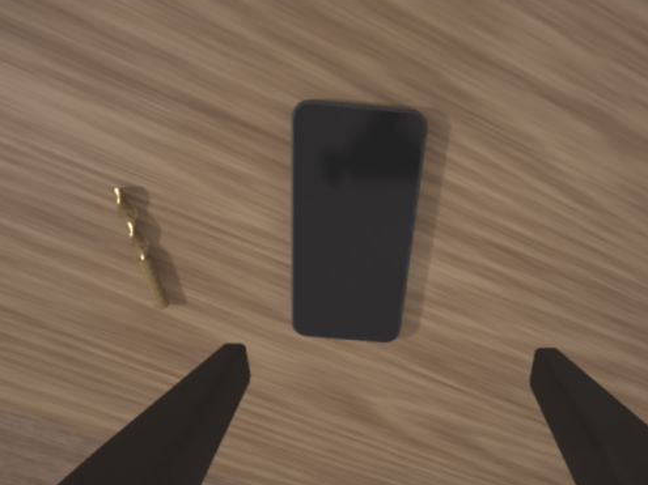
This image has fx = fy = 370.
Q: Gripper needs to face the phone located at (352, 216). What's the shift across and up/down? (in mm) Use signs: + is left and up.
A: (+21, +6)
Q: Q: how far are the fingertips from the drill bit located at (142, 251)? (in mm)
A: 190
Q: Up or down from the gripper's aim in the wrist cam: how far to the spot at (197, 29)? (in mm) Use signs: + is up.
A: +101
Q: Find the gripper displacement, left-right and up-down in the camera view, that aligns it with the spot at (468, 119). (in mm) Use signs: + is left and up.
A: (-42, +58)
